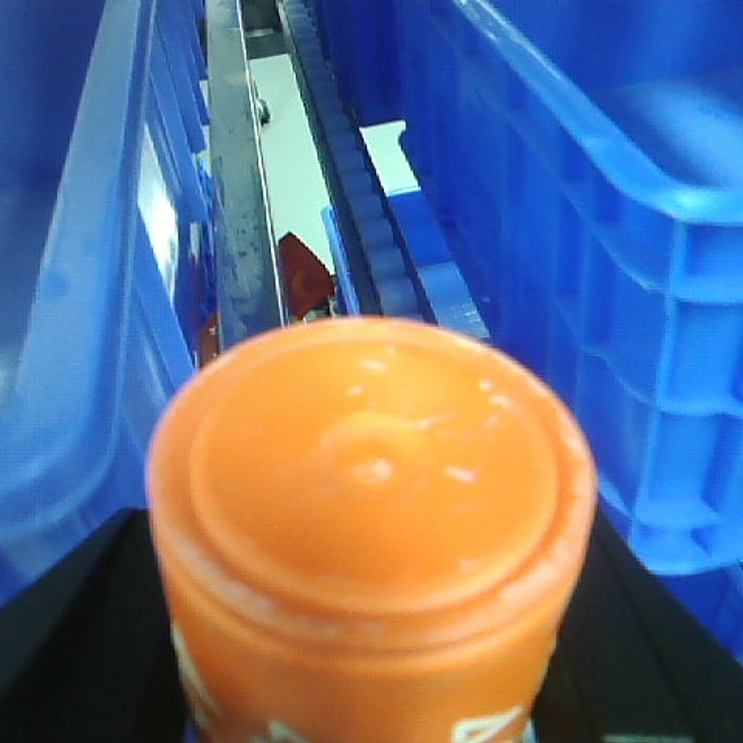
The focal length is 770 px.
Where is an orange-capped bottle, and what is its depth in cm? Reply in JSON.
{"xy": [372, 480], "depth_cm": 8.0}
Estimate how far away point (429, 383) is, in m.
0.090
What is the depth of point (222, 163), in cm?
53.9
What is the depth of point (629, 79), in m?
0.630
